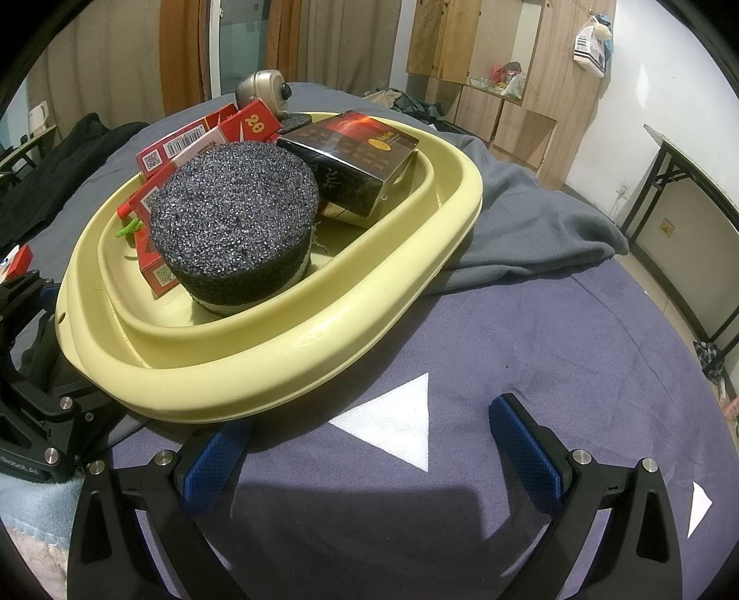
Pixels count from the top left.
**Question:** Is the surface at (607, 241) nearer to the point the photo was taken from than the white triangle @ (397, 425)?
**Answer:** no

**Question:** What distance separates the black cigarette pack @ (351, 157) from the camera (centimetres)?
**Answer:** I'd estimate 12.9 centimetres.

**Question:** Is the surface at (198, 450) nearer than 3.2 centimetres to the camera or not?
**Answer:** no

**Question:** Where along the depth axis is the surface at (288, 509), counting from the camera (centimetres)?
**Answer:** Around 8.7 centimetres.

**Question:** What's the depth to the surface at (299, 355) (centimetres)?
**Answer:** Depth: 7.4 centimetres.

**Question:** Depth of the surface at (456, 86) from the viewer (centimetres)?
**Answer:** About 139.8 centimetres from the camera.

